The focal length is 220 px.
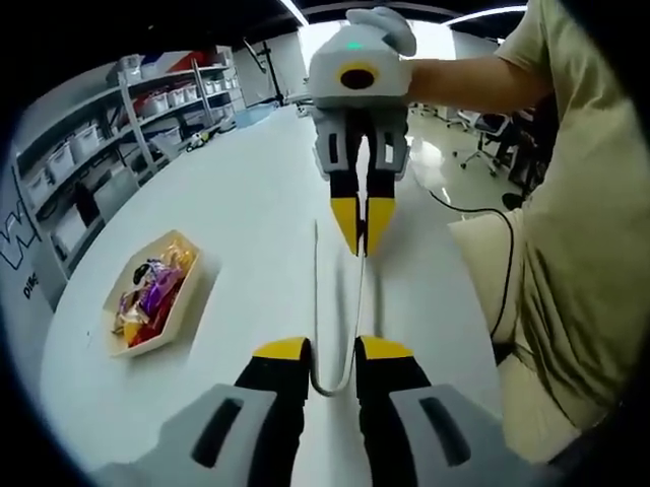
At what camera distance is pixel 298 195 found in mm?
325

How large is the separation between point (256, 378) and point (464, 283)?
184 mm

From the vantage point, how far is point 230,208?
338 millimetres

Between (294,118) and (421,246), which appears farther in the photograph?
(294,118)

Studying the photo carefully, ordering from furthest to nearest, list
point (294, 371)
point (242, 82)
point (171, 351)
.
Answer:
point (242, 82), point (171, 351), point (294, 371)

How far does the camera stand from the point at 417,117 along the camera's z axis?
348.9 cm

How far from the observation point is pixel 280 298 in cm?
19.3

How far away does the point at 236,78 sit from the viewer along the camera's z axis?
3.019m

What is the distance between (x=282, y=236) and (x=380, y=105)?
18.3cm

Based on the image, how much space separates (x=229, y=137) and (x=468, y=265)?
113.3 centimetres

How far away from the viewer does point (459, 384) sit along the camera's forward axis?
10.9cm

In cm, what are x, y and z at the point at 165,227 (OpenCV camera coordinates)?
(-34.3, -3.3, 35.0)

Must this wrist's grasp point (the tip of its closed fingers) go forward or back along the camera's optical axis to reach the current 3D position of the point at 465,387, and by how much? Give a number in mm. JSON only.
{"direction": "back", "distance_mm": 19}

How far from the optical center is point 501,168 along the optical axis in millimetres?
1726

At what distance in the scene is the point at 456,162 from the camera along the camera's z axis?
1.895m

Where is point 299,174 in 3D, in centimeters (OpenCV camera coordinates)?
(-5.7, -12.9, 38.3)

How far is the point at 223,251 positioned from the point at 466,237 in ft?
1.121

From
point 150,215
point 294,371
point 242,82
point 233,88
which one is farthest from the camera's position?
point 242,82

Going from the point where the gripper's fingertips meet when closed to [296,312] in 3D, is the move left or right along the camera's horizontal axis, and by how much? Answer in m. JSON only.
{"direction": "left", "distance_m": 0.027}

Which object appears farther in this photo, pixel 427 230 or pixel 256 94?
pixel 256 94

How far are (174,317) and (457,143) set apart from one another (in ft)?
10.468

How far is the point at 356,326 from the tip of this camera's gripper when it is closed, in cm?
4.5

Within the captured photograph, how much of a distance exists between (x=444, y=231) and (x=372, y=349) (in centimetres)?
17.7

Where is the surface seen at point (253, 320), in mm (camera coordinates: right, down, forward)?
(-70, 71, 180)

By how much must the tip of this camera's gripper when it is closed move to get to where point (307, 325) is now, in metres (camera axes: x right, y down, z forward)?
(-0.016, 0.018, 0.046)

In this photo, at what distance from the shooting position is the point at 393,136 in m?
0.152

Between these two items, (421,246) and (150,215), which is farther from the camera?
(150,215)
